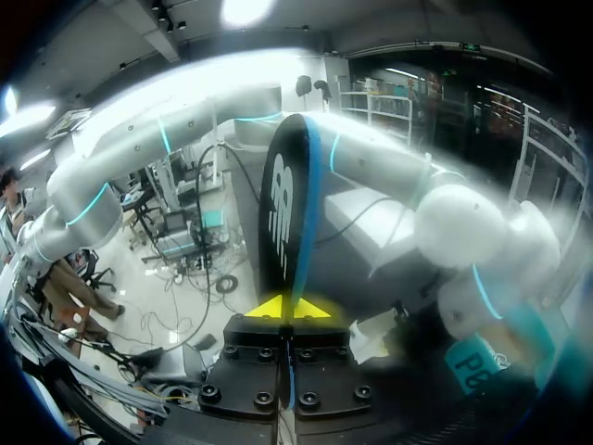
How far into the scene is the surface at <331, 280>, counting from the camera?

612 mm

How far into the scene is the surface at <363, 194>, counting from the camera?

845 mm

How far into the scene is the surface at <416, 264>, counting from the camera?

599 mm

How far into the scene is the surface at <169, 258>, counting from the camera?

1773 mm

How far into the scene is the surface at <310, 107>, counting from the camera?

4195 mm

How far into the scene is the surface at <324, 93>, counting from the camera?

4001 mm

